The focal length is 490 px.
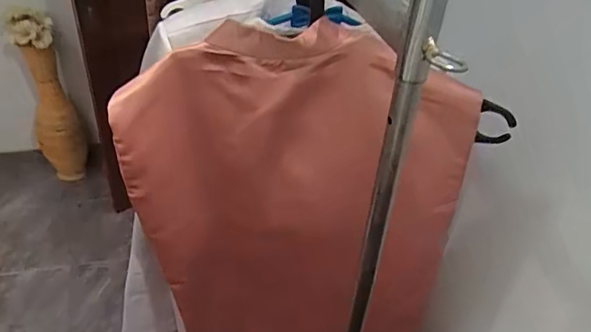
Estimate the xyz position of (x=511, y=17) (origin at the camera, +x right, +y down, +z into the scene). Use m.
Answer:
(0.241, -0.167, 0.578)

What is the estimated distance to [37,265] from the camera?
2.078 m

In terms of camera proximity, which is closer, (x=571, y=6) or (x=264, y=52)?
(x=264, y=52)

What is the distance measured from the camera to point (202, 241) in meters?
0.725

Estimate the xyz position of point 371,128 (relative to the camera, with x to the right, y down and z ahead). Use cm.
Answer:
(8.9, -4.4, 59.0)

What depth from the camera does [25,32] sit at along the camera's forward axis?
2157mm

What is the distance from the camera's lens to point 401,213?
0.626m

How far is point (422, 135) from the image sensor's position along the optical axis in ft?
1.792

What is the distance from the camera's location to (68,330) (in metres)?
1.787

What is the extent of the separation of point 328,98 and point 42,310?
186.3 centimetres

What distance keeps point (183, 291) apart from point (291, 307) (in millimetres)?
188

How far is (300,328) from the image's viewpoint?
0.845 m

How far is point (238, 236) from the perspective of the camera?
707 mm

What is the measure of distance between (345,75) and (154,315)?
2.065 ft

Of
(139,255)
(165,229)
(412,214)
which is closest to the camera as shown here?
(412,214)

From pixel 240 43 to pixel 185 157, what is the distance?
17.0 centimetres

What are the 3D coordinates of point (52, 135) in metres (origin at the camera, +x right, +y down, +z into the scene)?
(-1.281, -0.160, 2.542)

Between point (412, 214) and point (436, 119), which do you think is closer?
point (436, 119)

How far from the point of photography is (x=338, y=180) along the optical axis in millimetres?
638

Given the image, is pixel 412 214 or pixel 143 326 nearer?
pixel 412 214

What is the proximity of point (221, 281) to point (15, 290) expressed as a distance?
1.620 m

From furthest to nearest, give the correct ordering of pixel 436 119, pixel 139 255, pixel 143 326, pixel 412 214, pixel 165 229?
pixel 143 326, pixel 139 255, pixel 165 229, pixel 412 214, pixel 436 119

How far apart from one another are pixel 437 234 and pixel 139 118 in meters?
0.407
